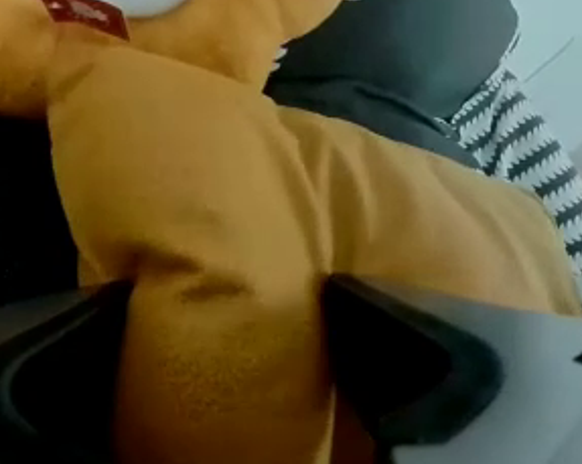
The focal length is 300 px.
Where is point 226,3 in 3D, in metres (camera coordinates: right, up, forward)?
(-0.035, 0.133, 0.142)

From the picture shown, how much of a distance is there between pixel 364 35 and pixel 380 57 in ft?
0.188

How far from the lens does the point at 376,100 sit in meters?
0.436

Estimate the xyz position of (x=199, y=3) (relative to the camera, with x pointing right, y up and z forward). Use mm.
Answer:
(-51, 132, 139)

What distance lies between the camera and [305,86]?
0.350 metres

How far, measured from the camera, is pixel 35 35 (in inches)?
4.16

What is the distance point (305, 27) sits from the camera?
7.02 inches

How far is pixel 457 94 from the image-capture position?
1.841ft

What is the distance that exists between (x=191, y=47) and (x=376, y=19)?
0.889ft

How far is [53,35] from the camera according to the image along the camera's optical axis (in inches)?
4.41

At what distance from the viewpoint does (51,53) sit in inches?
4.57

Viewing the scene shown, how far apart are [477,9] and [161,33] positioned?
520 mm

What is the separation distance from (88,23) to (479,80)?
0.713 meters

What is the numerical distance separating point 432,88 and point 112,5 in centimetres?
54.0

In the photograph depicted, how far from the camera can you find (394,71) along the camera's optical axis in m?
0.410

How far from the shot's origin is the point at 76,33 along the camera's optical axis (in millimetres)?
118

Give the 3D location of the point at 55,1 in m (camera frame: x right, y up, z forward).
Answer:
(-0.122, 0.114, 0.098)
